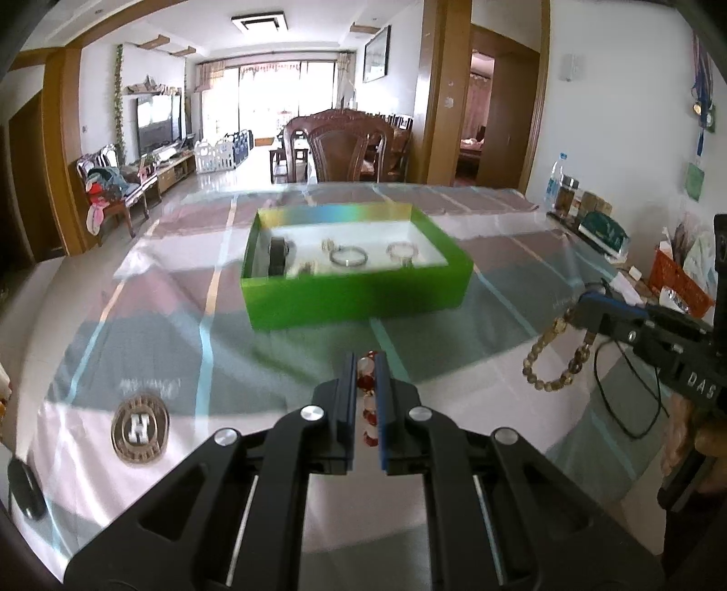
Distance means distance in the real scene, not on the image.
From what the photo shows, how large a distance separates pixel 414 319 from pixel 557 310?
0.844 feet

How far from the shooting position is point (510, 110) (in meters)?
2.442

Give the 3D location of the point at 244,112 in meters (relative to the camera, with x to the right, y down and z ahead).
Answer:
(-2.473, -3.615, 4.544)

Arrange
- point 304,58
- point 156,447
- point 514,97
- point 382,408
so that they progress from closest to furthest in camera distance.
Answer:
point 382,408 < point 156,447 < point 514,97 < point 304,58

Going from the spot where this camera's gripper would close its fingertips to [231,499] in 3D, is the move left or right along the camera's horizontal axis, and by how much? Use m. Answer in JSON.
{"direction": "left", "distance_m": 0.032}

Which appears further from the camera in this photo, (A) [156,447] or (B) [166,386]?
(B) [166,386]

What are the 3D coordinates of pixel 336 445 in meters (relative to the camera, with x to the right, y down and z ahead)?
(-0.008, 0.045, 0.071)

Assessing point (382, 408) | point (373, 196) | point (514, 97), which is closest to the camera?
point (382, 408)

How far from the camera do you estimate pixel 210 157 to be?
3876 mm

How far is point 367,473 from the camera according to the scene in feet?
0.631

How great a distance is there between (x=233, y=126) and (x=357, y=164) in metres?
5.269

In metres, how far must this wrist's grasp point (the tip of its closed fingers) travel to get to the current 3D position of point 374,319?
0.212

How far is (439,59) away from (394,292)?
2.380 m

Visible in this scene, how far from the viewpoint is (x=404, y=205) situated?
48.3cm

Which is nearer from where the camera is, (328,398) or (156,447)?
(328,398)

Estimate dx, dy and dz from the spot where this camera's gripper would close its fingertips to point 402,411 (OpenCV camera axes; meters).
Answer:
(0.013, 0.005, -0.046)

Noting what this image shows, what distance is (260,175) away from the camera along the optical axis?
3.702 m

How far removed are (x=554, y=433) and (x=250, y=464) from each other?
0.296m

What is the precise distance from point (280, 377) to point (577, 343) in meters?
0.406

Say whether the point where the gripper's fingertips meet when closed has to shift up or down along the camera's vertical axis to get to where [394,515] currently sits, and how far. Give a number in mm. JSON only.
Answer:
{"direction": "down", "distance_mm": 141}

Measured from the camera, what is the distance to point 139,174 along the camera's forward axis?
227.9 cm

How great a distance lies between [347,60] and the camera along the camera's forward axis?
439.0 cm

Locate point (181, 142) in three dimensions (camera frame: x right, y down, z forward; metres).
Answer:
(-3.378, -2.687, 3.827)

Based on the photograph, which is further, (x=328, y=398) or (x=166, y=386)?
(x=166, y=386)

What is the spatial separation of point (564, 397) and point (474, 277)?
0.246 meters

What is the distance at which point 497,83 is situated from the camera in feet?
8.017

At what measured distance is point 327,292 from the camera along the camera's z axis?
298mm
